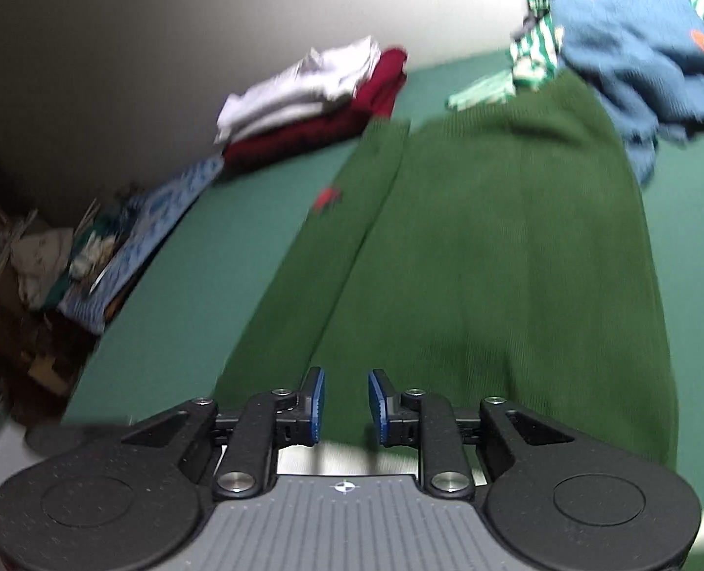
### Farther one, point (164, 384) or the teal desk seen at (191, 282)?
teal desk seen at (191, 282)

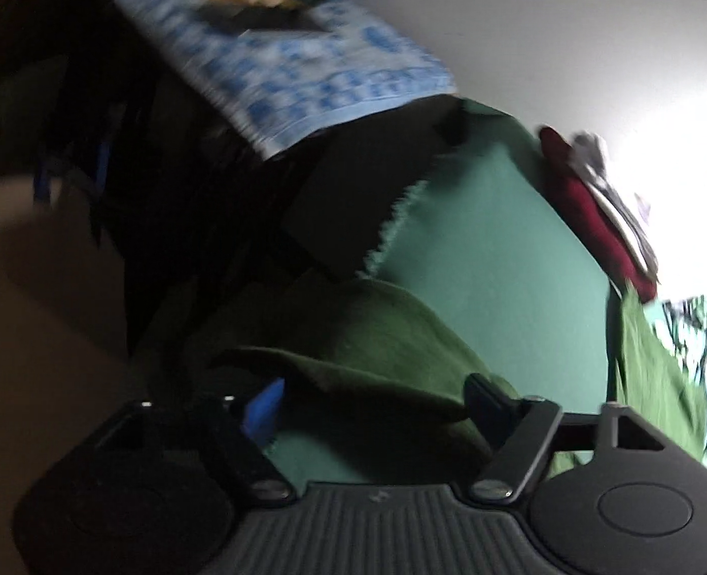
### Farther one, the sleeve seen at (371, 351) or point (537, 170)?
point (537, 170)

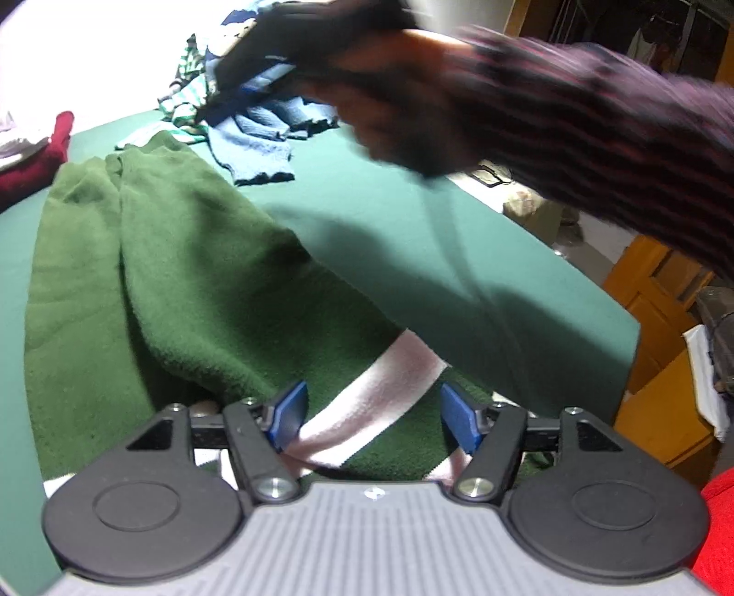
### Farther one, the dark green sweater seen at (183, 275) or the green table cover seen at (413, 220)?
green table cover

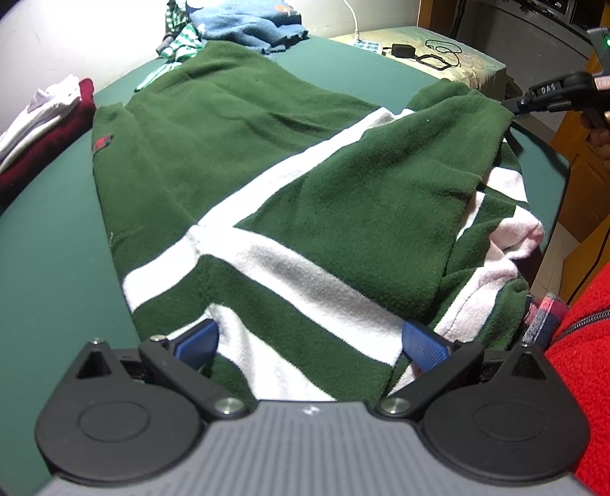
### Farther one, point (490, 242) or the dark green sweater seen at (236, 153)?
dark green sweater seen at (236, 153)

